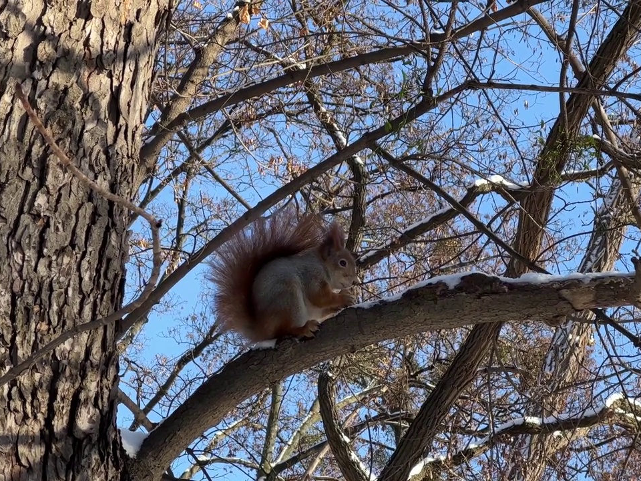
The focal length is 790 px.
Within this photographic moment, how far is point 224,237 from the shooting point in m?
2.50

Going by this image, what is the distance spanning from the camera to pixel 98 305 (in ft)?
6.92

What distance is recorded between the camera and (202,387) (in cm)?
241

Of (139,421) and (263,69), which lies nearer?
(139,421)

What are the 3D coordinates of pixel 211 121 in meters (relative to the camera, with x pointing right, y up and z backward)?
(-0.74, 0.82, -5.43)

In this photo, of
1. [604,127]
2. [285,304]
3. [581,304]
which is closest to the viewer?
[581,304]

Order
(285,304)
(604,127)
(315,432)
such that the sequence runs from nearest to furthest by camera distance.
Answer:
(285,304) → (604,127) → (315,432)

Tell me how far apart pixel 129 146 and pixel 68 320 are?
1.72 ft

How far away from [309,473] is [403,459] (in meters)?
1.64

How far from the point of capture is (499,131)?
406cm

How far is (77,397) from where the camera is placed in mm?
2065

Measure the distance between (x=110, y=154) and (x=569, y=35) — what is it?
6.32ft

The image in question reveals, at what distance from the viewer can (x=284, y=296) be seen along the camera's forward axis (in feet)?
9.80

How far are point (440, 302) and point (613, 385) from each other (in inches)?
58.7

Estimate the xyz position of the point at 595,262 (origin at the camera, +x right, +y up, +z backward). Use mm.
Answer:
(1676, -132, -4825)

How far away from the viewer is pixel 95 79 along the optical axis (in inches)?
82.9

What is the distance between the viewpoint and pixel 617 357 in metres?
3.13

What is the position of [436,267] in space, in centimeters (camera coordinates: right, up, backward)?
(61, -14, -420)

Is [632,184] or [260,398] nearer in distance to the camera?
[632,184]

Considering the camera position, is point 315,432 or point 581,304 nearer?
point 581,304

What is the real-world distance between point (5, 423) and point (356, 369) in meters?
3.17

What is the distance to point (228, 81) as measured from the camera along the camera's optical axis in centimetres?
422

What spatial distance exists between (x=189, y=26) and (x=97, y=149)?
2.52 m
